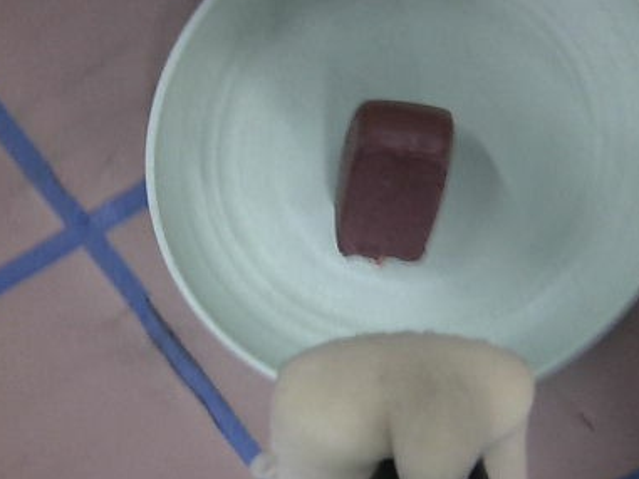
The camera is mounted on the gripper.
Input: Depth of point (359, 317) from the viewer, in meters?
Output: Depth: 0.325 meters.
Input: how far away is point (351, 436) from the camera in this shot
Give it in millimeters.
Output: Somewhere near 159 millimeters.
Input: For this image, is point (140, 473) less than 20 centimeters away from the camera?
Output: No.
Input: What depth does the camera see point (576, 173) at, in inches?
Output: 12.0 inches or so.
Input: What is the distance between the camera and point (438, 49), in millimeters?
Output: 286 millimeters, roughly.
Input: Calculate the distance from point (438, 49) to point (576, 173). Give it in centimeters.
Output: Roughly 7.6 centimeters in a straight line.
